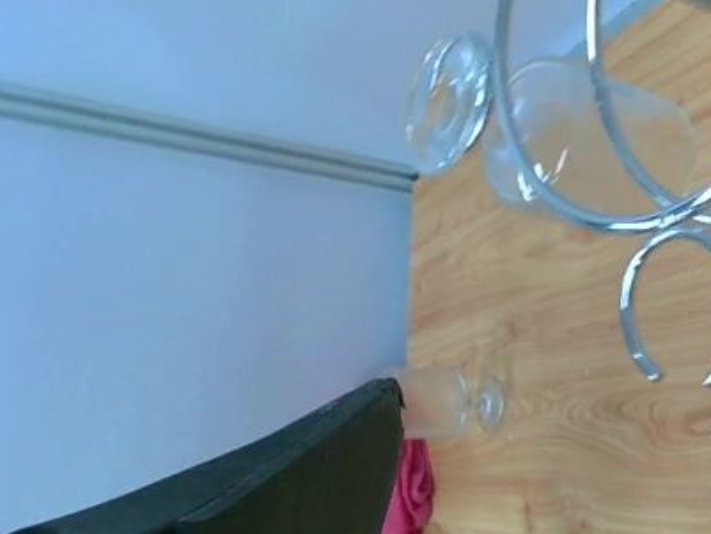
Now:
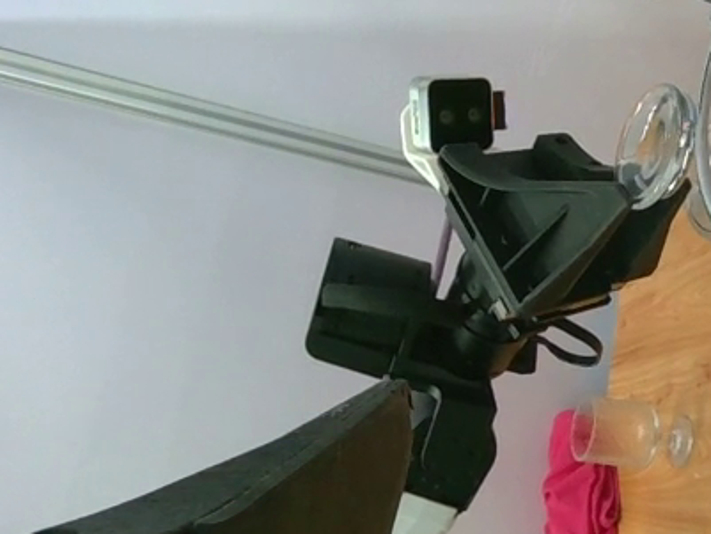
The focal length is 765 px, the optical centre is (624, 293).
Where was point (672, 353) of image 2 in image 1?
[473, 314]
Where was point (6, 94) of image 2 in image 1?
out of view
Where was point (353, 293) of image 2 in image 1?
moved
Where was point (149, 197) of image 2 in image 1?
out of view
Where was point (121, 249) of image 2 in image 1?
out of view
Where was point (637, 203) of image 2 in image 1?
moved
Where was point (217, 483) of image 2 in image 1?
on the gripper
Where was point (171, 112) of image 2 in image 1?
out of view
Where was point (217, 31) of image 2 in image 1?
out of view
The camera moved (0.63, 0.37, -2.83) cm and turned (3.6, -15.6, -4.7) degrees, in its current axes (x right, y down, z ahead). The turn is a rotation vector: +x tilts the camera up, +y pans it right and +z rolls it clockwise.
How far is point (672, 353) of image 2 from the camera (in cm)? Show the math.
Same point in image 1: (473, 314)
Lens distortion: small
Corrected for the turn = (473, 314) rotated by (-3.6, 15.6, 4.7) degrees = (680, 358)
Parallax in x = 680 - 672 = 8 px, too small to triangulate
Estimated depth ≈ 89.3 cm
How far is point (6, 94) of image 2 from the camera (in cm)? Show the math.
Same point in image 1: out of view, so can't triangulate
Estimated depth ≈ 88.5 cm
